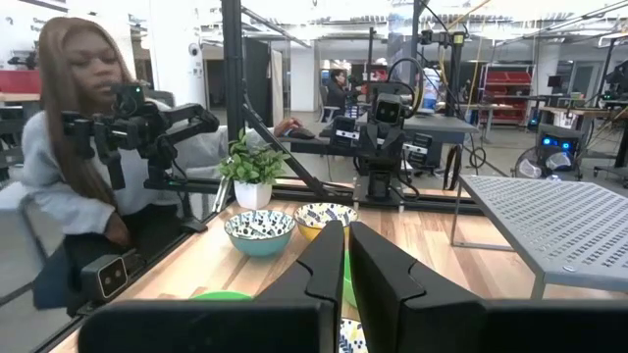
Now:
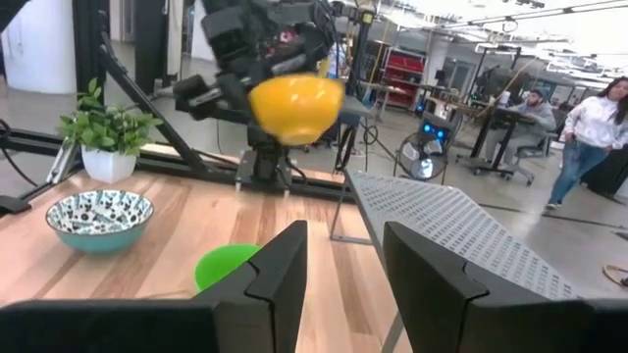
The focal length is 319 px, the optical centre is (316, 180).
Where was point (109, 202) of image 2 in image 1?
[261, 219]
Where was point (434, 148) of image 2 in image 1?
[559, 162]
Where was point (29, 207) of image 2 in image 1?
[207, 228]
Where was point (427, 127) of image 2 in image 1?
[547, 141]
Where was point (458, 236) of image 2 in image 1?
[599, 221]
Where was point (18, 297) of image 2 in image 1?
[214, 285]
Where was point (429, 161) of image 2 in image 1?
[555, 177]
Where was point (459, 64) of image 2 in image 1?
[579, 64]
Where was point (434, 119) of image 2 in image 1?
[554, 130]
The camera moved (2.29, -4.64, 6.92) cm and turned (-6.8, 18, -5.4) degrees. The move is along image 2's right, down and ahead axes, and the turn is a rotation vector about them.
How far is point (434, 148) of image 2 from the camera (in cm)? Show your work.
Match in image 1: (559, 162)
Lens distortion: small
Without the rotation = (559, 162) rotated by (6.8, -18, 5.4) degrees = (431, 145)
Parallax in x = 431 − 434 = -3 px, too small to triangulate
Depth by eye ≈ 384.0 cm
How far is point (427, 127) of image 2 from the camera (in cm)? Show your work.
Match in image 1: (547, 141)
Lens distortion: small
Without the rotation = (547, 141) rotated by (6.8, -18, 5.4) degrees = (425, 125)
Parallax in x = 425 − 427 = -2 px, too small to triangulate
Depth by eye ≈ 391.3 cm
